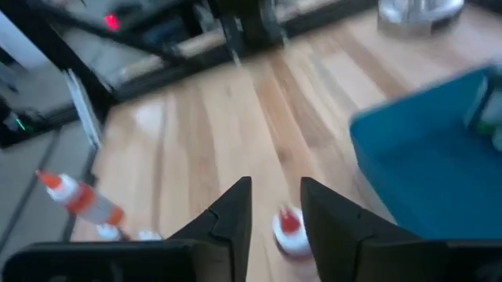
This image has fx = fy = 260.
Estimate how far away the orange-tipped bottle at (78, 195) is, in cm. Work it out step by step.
Actual size ~ 3.6 cm
Edge pixels: (70, 211), (85, 184)
Size in pixels = sqrt((85 - 70)**2 + (211 - 184)**2) = 31 px
Distance from the camera = focal length * actual size / size in pixels = 260 * 3.6 / 31 = 30.2 cm
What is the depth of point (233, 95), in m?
0.471
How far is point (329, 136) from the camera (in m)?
0.348
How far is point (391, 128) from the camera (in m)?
0.287
